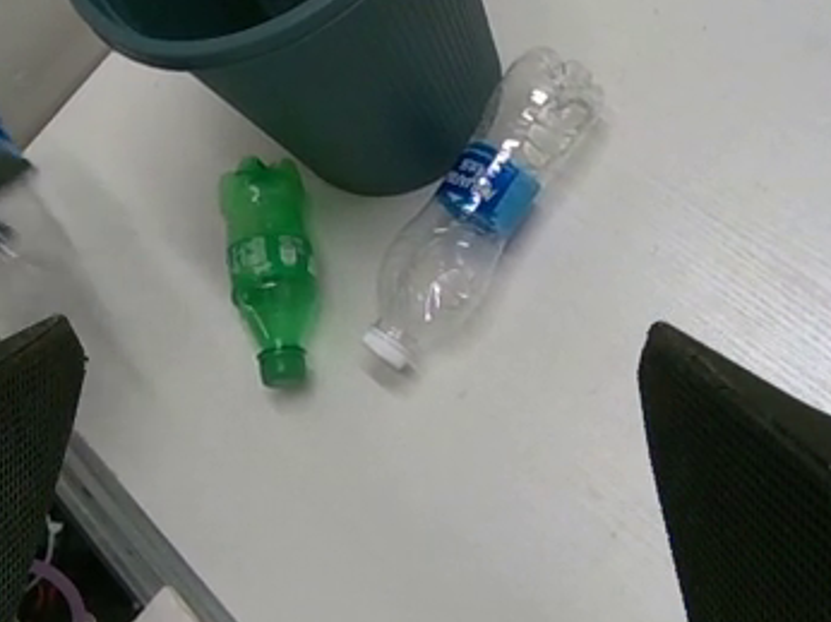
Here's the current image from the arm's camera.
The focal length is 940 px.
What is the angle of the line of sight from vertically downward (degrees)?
25
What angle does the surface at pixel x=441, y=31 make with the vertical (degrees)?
8
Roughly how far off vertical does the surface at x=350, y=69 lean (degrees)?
10
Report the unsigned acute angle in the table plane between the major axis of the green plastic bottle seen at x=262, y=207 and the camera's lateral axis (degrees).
79
